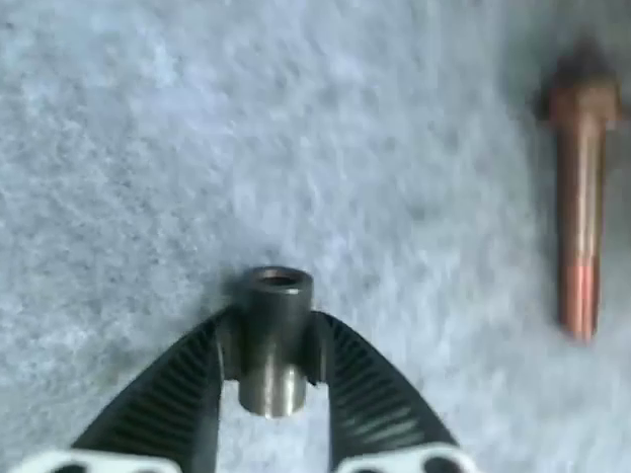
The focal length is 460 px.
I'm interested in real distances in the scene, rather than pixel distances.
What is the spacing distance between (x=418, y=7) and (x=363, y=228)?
55 mm

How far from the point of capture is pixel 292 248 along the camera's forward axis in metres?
0.119

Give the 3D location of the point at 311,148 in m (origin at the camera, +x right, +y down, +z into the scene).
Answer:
(-0.001, -0.022, 0.113)

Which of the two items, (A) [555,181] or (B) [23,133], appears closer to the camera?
(B) [23,133]

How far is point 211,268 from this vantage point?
11.5 centimetres

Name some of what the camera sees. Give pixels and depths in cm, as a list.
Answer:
- dark sleeve [274,340]: 10.8 cm
- bolt [577,193]: 12.8 cm

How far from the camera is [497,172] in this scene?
0.420 feet

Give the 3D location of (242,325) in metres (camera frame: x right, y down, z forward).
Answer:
(-0.018, 0.022, 0.112)

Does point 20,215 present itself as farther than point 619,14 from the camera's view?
No

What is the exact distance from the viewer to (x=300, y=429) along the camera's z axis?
0.137m

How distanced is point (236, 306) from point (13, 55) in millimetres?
74

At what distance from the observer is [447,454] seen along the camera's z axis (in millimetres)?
78

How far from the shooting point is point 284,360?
0.361 feet

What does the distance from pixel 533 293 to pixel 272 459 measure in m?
0.092

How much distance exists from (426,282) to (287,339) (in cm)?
4.6

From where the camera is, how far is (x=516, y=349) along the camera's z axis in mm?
147

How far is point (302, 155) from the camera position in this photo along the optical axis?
0.370ft
